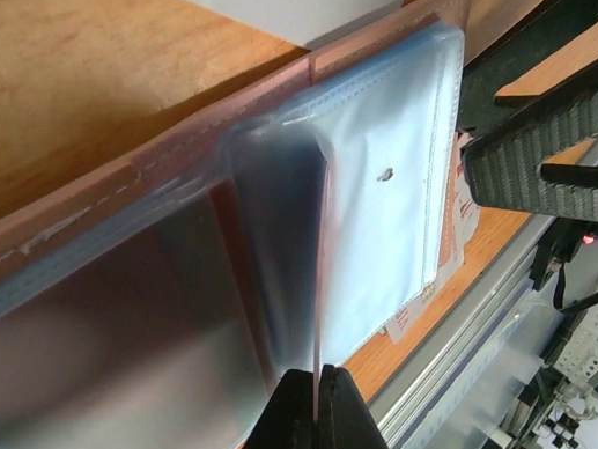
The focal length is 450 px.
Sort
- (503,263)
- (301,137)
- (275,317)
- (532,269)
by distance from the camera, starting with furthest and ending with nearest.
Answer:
(532,269), (503,263), (275,317), (301,137)

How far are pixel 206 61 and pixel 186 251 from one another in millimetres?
35

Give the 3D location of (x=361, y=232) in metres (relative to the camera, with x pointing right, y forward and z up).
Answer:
(0.017, 0.122, -0.002)

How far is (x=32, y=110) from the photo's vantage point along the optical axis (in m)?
0.07

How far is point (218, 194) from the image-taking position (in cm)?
8.7

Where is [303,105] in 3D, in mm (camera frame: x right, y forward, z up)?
(1, 90, 24)

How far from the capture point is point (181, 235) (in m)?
0.08

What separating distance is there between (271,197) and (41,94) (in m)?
0.04

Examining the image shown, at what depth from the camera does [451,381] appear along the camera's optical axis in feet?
1.07

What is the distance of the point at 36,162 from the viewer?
6.9 cm

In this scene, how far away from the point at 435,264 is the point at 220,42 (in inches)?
4.68

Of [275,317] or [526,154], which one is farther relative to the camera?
[275,317]

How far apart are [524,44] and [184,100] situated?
9.5 centimetres

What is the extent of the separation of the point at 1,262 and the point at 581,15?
0.14 meters

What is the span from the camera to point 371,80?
99 mm

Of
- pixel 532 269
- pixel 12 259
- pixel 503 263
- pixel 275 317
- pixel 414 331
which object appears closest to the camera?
pixel 12 259

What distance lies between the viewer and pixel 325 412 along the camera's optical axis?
0.07m

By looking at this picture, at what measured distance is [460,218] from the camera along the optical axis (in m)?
0.20

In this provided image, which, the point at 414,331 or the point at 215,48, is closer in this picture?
the point at 215,48

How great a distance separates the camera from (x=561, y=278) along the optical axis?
1.160 feet

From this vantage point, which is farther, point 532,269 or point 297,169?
point 532,269

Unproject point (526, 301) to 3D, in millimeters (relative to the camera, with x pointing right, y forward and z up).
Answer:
(198, 385, -67)
